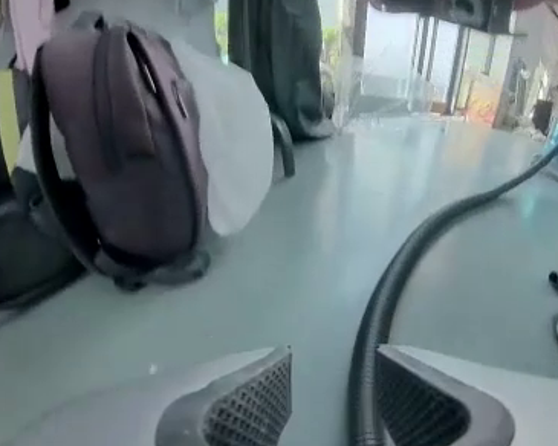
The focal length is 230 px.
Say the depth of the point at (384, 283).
28.9 centimeters
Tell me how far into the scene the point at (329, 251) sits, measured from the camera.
38.8 centimeters
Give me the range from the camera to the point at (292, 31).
63.3 centimeters
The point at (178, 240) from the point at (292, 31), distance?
71.1 centimeters
